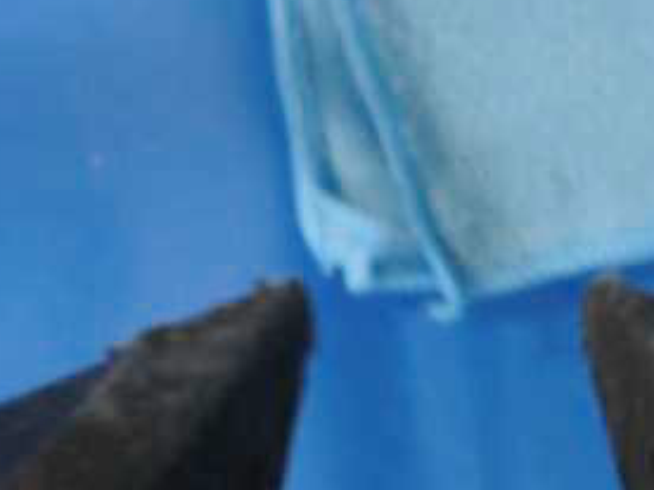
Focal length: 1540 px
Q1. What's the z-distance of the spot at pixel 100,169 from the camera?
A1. Approximately 30.3 centimetres.

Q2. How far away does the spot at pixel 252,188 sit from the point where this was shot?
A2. Approximately 29.9 centimetres.

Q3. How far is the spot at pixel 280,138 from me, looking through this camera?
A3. Approximately 30.0 centimetres.

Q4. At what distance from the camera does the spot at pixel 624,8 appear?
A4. Approximately 28.6 centimetres.

